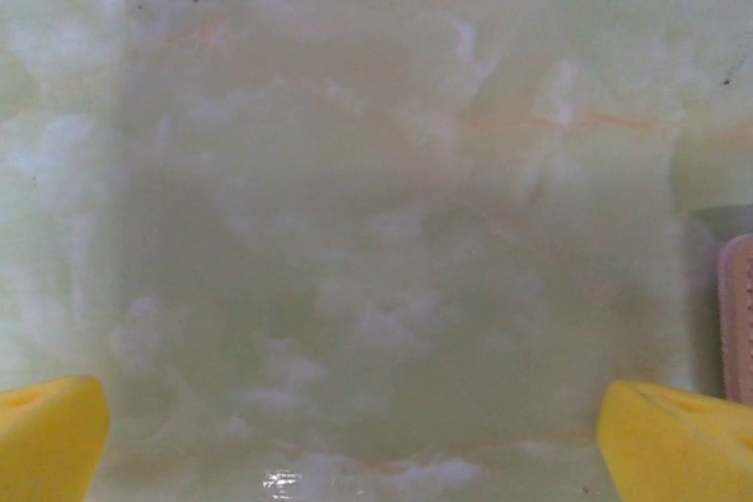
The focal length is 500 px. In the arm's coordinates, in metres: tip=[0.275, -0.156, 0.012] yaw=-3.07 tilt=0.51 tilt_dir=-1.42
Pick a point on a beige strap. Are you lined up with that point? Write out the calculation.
Beige strap: at (737, 254)
Going straight down, the gripper lands at: (352, 370)
Error right in the image: about 0.070 m
Error up in the image: about 0.023 m
Image right, in the arm's axes = (cos(yaw), sin(yaw)) = (cos(-3.07), sin(-3.07)) = (-0.997, -0.072)
Image up, in the arm's axes = (-sin(yaw), cos(yaw)) = (0.072, -0.997)
Move = error right * image right + error up * image up = 0.070 * (-0.997, -0.072) + 0.023 * (0.072, -0.997) = (-0.068, -0.028) m
Goal = tip + move = (0.275, -0.156) + (-0.068, -0.028) = (0.207, -0.184) m
Length of the move = sqrt((-0.068)^2 + (-0.028)^2) = 0.074 m
Lined up (within 0.02 m)? 0.074 >= 0.02, so no
